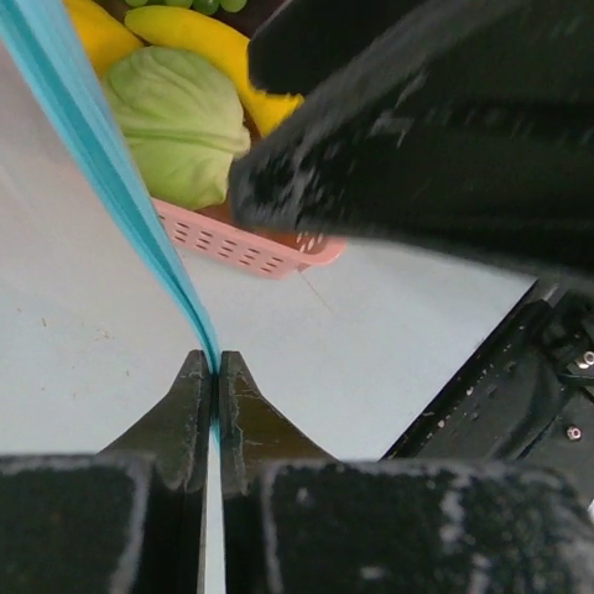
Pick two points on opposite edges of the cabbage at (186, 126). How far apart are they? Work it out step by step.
True span ≈ 9.3 cm
Edges: (151, 47), (219, 201)
Apparent span = sqrt((219 - 151)^2 + (201 - 47)^2) = 168 px
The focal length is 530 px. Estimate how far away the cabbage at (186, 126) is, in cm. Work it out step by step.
Depth = focal length * true span / apparent span = 530 * 9.3 / 168 = 29.3 cm
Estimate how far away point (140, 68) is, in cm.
28.8
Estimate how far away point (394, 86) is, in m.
0.07
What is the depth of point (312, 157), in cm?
8.4
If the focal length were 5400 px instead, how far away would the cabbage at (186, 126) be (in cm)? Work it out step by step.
Depth = focal length * true span / apparent span = 5400 * 9.3 / 168 = 298.9 cm
